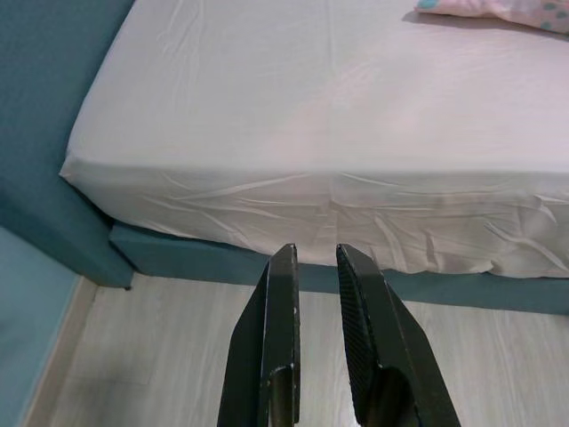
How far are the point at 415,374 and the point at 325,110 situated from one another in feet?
1.659

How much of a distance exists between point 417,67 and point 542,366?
0.670 meters

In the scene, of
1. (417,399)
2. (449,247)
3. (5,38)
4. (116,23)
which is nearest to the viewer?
(417,399)

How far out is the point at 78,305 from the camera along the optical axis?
2.570 feet

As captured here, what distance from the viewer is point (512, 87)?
528 mm

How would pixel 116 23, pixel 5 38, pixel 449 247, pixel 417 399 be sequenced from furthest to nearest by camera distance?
pixel 116 23 → pixel 449 247 → pixel 5 38 → pixel 417 399

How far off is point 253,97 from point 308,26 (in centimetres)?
20.3

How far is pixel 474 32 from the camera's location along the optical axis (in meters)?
0.597

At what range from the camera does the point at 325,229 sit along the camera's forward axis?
1.883ft

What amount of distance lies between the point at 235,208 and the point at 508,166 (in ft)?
1.237

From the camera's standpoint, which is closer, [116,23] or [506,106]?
[506,106]

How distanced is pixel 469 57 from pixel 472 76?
0.146 ft

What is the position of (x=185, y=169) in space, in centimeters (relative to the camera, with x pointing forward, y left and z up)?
(51.6, 14.5, 5.7)

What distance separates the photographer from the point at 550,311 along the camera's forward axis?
0.793 meters

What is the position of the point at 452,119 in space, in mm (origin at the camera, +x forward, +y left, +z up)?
(506, -234, 126)

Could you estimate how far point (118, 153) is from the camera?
53.3 centimetres

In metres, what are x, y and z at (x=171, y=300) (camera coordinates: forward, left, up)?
(0.823, 0.264, -0.209)

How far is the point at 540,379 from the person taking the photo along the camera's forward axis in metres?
0.739

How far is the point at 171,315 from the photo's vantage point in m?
0.807

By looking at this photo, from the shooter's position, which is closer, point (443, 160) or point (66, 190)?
point (443, 160)

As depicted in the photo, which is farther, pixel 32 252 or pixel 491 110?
pixel 32 252

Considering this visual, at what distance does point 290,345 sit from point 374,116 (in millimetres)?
497

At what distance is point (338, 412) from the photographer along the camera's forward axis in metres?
0.706
